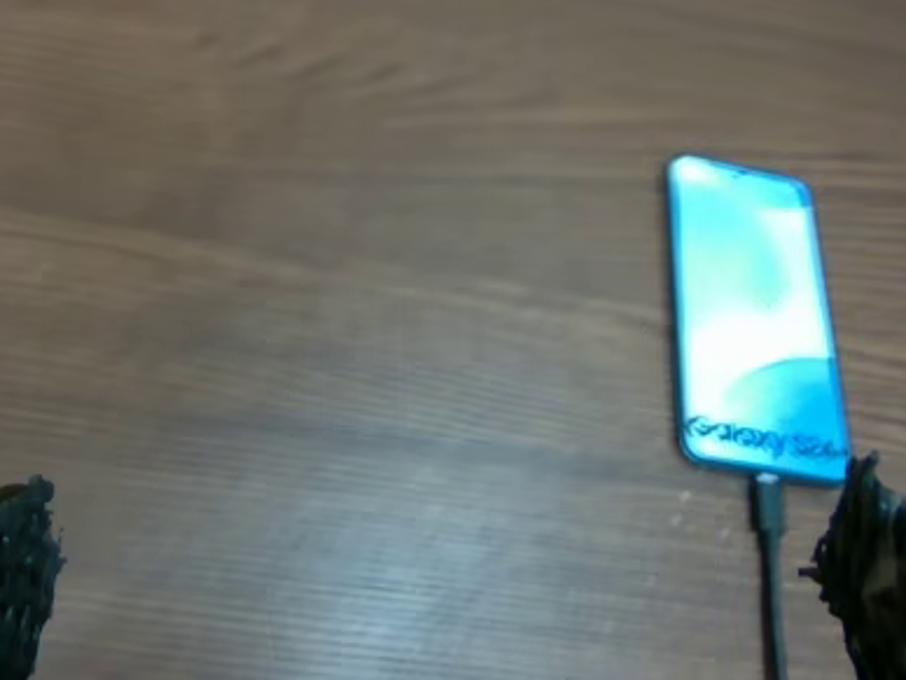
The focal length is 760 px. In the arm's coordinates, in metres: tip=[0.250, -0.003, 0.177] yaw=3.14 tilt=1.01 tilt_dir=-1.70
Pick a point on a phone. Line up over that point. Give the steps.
Phone: at (755, 340)
Where the gripper would land: (304, 644)
Gap right in the picture ≈ 0.189 m
Gap up in the picture ≈ 0.124 m
Picture right, in the arm's axes = (cos(yaw), sin(yaw)) = (cos(3.14), sin(3.14)) = (-1.000, 0.002)
Picture up, in the arm's axes = (-sin(yaw), cos(yaw)) = (-0.002, -1.000)
Move = gap right × picture right + gap up × picture up = 0.189 × (-1.000, 0.002) + 0.124 × (-0.002, -1.000) = (-0.189, -0.124) m
New position = tip + move = (0.250, -0.003) + (-0.189, -0.124) = (0.061, -0.127) m
Distance to move = √((-0.189)² + (-0.124)²) = 0.226 m
Already lined up (within 0.02 m)? 0.226 ≥ 0.02, so no
